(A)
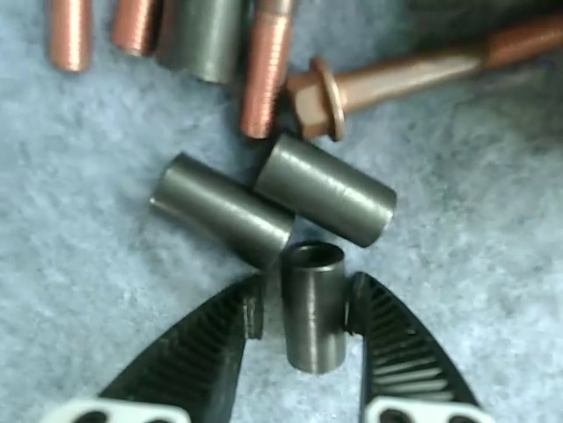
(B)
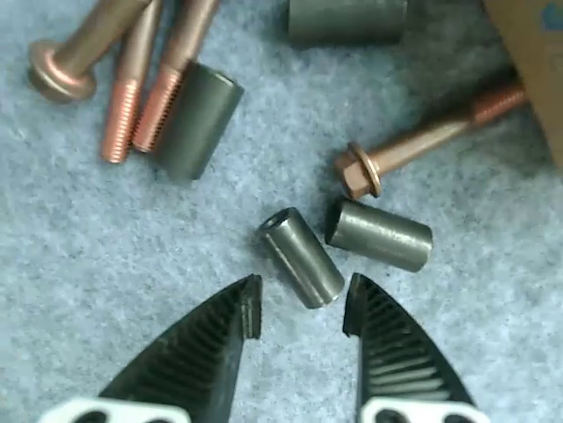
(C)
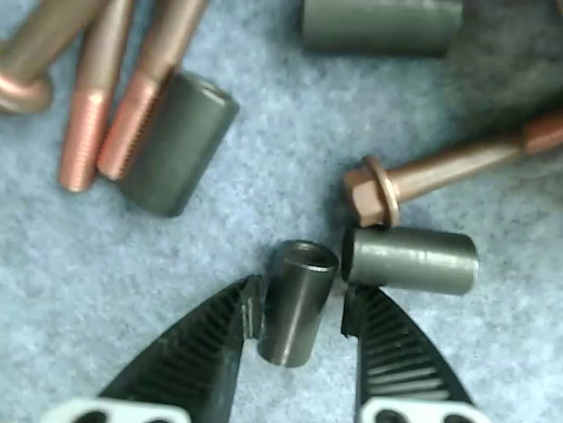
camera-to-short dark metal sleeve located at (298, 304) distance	109 mm
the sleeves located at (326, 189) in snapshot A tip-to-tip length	34 mm
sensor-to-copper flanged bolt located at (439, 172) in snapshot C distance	103 mm
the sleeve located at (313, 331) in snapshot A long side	37 mm
